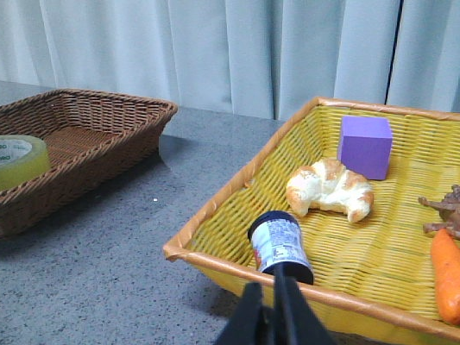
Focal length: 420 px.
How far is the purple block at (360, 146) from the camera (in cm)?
50.1
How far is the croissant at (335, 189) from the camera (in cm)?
45.3
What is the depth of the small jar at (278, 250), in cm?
35.1
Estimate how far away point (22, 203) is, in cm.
42.0
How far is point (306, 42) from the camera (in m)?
0.708
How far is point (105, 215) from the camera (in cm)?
49.0
